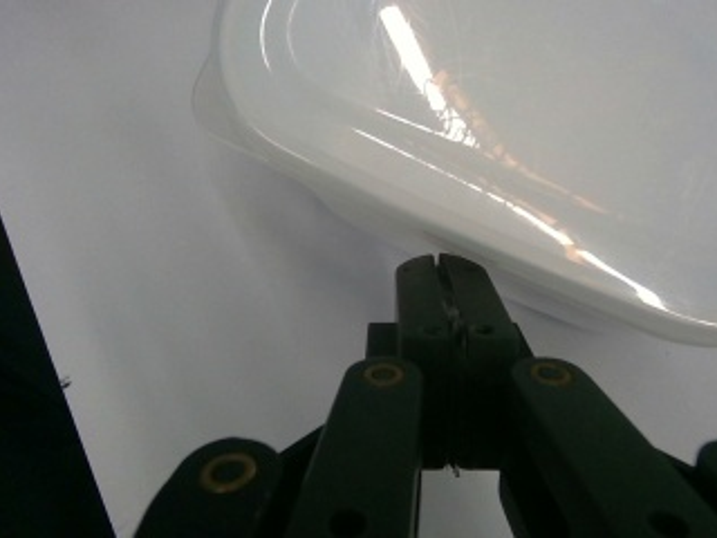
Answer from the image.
Query: i need the depth for the spot at pixel [415, 171]
Answer in centimetres. Tell me briefly.
Result: 15 cm, roughly.
Query: I need to know if the spot at pixel [36, 469] is closer than 40 cm to the camera.
Result: Yes
Query: Depth of the spot at pixel [196, 124] from the viewer? Answer in centimetres. Answer in a sentence.
Result: Its depth is about 17 cm.
Query: Report the point-to-point distance between the spot at pixel [415, 171] and the spot at pixel [196, 124]. Answer in centimetres. Answer in a sentence.
Result: It comes to 8 cm.
Query: please estimate depth for the spot at pixel [597, 23]
Answer in centimetres. Tell me briefly.
Result: Somewhere near 15 cm.
Query: Using depth, how far is the spot at pixel [36, 469] from the spot at pixel [415, 243]? Answer in centimetres. Tell me briefly.
Result: Somewhere around 21 cm.
